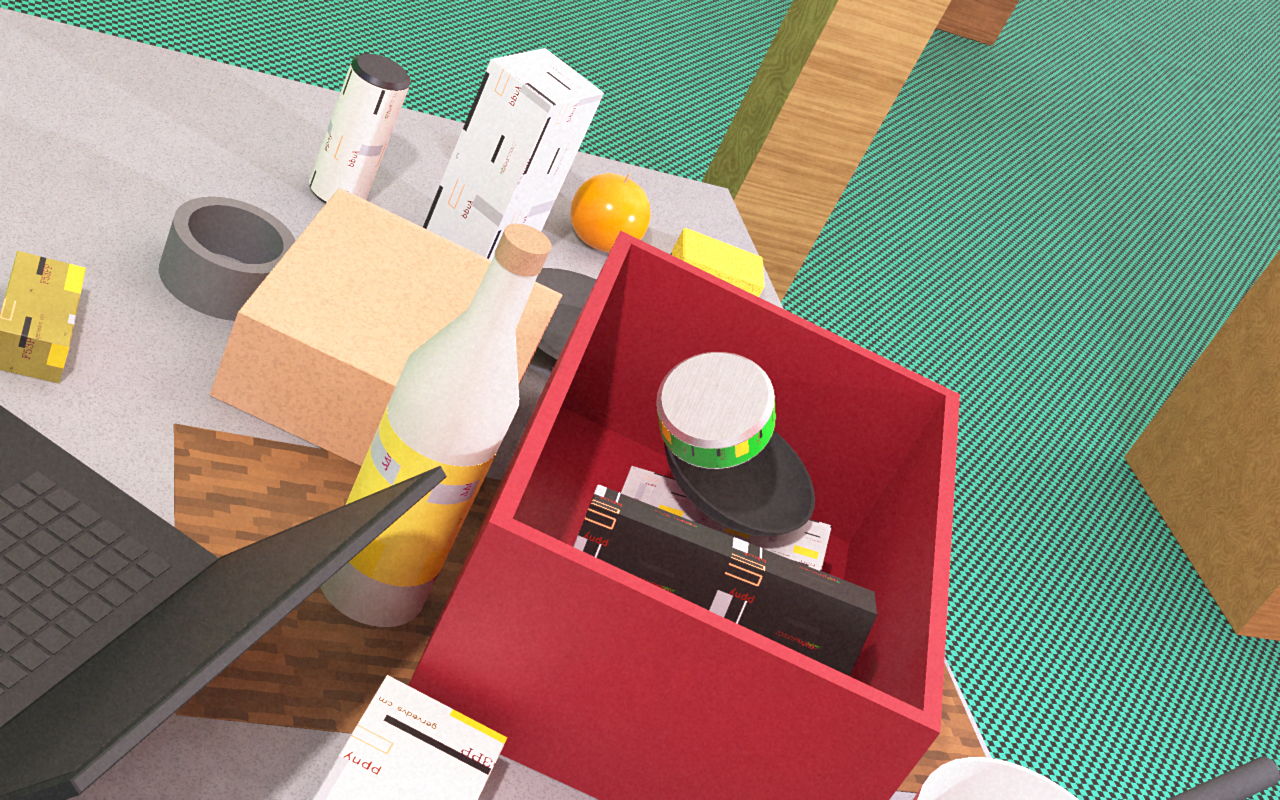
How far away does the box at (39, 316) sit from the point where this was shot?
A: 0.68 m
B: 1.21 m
B
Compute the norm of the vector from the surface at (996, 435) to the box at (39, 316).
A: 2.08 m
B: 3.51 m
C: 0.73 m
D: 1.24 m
A
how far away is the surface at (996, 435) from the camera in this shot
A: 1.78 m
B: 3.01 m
B
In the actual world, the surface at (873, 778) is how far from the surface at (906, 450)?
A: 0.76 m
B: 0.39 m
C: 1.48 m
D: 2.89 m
B
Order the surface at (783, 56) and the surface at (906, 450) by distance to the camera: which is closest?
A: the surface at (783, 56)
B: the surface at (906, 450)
B
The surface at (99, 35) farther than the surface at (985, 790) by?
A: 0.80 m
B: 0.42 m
B
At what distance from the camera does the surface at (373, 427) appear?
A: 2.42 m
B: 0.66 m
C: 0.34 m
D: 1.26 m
D
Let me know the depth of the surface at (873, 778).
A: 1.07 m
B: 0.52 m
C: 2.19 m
A
